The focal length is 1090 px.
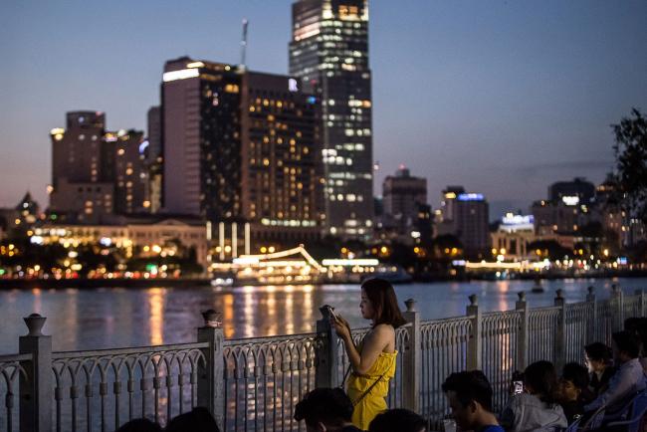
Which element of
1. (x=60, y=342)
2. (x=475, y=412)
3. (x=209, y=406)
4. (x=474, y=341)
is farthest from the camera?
(x=60, y=342)

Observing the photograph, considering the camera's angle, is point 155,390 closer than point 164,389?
Yes

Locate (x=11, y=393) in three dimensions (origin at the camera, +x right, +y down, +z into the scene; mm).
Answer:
(-1781, 1014, 6211)

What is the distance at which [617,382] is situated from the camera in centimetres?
708

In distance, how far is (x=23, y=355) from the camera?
6.04 metres

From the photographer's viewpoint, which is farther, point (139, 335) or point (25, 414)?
point (139, 335)

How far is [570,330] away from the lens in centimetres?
1370

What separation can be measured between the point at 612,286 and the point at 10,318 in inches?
2604

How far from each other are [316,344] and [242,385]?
18.1 metres

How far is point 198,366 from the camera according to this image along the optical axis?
723 cm

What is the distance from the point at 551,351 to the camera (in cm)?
1296

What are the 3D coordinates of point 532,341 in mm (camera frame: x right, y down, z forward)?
(2331, 1408, 12164)

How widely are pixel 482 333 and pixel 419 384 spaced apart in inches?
54.5

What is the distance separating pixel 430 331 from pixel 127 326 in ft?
180

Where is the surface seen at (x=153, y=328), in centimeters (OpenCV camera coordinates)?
(-940, 626, 6028)

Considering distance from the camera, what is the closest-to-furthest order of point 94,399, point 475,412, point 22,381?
point 475,412
point 22,381
point 94,399

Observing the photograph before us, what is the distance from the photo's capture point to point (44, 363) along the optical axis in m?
6.14

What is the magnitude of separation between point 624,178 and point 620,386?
12449 millimetres

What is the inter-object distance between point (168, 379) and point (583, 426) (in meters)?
2.64

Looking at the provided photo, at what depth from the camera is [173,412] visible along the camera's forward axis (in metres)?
23.4

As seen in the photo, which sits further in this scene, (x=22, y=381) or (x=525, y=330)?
(x=525, y=330)

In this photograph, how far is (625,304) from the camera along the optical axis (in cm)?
1600

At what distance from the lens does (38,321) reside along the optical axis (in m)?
5.96
